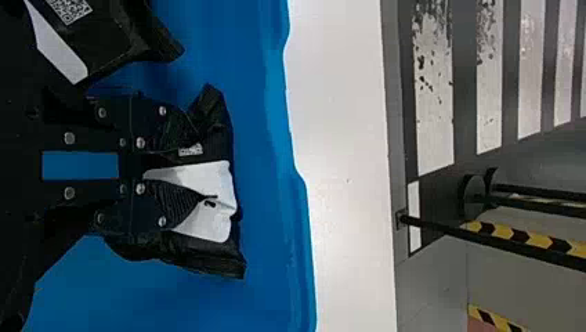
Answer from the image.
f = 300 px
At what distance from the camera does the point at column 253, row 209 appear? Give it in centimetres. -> It's 21cm away.
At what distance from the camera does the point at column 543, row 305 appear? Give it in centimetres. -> It's 181cm away.
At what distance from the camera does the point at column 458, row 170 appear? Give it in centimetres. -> It's 199cm away.
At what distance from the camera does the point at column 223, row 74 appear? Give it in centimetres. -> It's 20cm away.
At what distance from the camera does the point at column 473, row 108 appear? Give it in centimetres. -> It's 204cm away.
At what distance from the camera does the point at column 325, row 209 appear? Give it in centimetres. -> It's 30cm away.
